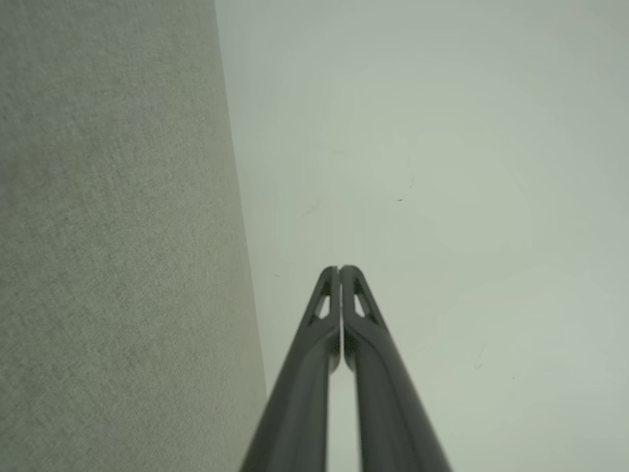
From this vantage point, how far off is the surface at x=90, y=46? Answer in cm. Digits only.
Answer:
14.6
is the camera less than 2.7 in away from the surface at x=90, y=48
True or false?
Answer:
false
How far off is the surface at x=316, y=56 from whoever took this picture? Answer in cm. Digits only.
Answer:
47.0
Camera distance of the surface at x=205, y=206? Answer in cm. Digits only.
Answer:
26.8
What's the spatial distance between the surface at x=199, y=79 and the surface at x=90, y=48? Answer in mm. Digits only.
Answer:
116
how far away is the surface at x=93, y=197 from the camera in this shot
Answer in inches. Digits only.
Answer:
6.0
